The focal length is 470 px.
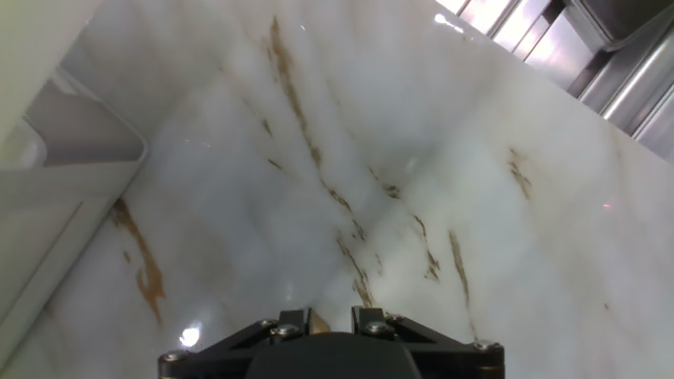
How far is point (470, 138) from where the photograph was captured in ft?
0.955

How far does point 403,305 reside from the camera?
303 mm

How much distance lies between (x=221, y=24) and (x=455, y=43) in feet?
0.479

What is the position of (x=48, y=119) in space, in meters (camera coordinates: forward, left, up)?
(0.231, 0.141, 0.032)

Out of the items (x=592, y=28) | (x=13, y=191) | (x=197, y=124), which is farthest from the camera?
(x=197, y=124)

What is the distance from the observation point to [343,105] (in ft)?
0.977

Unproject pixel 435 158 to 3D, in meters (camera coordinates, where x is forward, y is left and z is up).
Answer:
(0.294, -0.059, 0.016)

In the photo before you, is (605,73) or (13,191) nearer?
(13,191)

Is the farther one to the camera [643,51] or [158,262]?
[158,262]

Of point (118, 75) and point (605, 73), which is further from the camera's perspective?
point (118, 75)

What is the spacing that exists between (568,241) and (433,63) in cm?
13.5

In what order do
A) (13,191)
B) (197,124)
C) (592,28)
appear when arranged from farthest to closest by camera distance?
(197,124) > (592,28) > (13,191)

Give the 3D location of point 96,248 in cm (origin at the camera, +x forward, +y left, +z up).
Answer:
(32.3, 16.4, -4.3)

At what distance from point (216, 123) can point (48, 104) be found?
94mm

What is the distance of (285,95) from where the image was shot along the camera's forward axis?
0.301 m

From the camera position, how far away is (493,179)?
29.2 centimetres

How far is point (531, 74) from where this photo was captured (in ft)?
0.933

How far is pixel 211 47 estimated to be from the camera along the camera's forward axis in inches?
11.96

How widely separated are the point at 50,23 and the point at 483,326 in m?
0.277

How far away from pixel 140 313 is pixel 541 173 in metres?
0.275

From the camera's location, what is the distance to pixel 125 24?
308 mm

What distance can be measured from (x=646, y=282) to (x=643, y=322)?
0.081ft

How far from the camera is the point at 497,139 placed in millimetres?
289
